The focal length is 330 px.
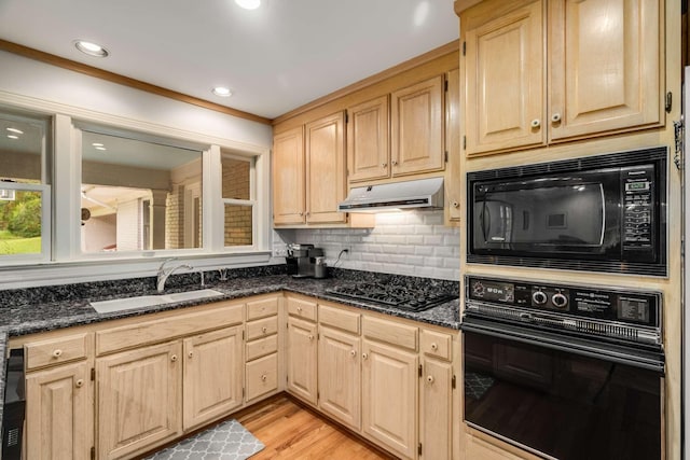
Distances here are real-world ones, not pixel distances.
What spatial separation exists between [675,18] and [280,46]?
6.05 ft

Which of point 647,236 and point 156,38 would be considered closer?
point 647,236

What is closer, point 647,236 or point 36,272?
point 647,236

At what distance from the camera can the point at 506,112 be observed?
157 centimetres

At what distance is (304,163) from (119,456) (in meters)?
2.46

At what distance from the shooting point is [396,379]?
2.00 m

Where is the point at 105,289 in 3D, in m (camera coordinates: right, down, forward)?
(-1.76, 0.44, 2.45)

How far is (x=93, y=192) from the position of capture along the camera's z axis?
252cm

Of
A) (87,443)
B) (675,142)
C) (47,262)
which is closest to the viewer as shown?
(675,142)

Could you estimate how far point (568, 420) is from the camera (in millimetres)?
1373

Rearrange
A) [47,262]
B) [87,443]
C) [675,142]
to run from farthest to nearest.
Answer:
[47,262] > [87,443] > [675,142]

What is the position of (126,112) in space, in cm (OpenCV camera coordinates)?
(-165, -89, 252)

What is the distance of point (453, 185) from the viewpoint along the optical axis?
2.10 metres

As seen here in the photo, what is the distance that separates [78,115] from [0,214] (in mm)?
806

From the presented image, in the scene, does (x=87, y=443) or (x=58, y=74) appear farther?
(x=58, y=74)

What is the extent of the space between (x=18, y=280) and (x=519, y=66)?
312 cm

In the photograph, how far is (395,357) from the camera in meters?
2.01

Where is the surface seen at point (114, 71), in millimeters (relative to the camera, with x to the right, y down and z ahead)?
(-1646, -1133, 2387)

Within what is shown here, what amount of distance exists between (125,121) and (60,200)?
0.72 metres

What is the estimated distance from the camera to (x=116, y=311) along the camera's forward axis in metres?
2.00

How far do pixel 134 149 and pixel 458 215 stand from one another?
8.47 feet

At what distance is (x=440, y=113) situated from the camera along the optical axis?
2148 millimetres

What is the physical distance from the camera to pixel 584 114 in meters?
1.36
